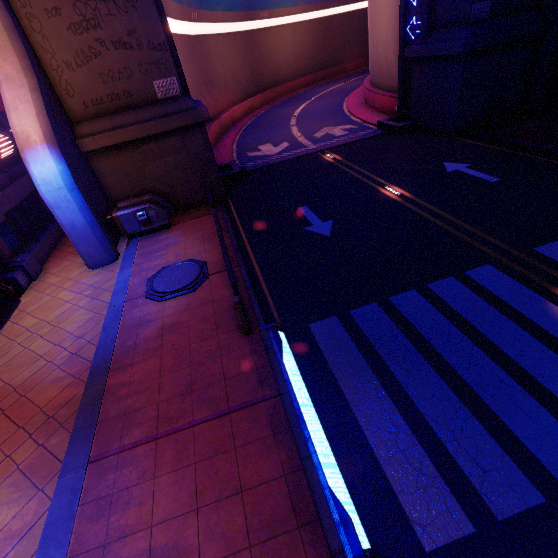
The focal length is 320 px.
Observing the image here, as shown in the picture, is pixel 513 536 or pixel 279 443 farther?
pixel 279 443

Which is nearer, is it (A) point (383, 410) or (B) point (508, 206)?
(A) point (383, 410)

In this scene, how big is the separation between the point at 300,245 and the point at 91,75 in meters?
10.3

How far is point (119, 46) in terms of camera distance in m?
11.9

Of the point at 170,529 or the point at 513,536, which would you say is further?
the point at 170,529

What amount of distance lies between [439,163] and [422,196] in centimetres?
351

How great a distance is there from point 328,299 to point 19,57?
1208 cm

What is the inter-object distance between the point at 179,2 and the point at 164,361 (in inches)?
1043

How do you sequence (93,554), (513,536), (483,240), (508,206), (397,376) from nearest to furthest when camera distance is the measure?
(513,536) < (93,554) < (397,376) < (483,240) < (508,206)

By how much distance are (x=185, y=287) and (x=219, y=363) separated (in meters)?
3.38

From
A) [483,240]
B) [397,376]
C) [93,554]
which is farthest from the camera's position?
[483,240]

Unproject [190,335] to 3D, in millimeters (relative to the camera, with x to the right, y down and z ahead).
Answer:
(-2225, 1420, 8029)

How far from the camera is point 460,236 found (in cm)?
955

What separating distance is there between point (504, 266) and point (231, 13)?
124 feet

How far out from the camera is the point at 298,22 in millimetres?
43288

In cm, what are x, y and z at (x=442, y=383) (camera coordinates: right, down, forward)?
(302, 193, 594)

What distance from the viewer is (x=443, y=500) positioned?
4532 millimetres

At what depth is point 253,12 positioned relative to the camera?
36016mm

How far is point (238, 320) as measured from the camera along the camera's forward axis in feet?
26.7

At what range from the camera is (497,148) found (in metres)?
14.4

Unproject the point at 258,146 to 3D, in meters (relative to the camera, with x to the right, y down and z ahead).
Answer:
(-1.51, -9.74, 23.49)

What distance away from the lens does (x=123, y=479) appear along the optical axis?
5431 mm

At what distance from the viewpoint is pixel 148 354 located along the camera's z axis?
777 centimetres
